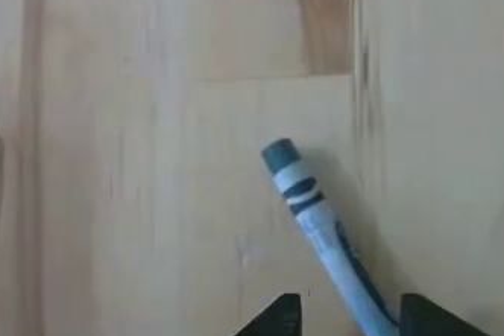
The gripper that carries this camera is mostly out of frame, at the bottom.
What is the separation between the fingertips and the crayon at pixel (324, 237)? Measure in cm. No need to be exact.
Around 2 cm
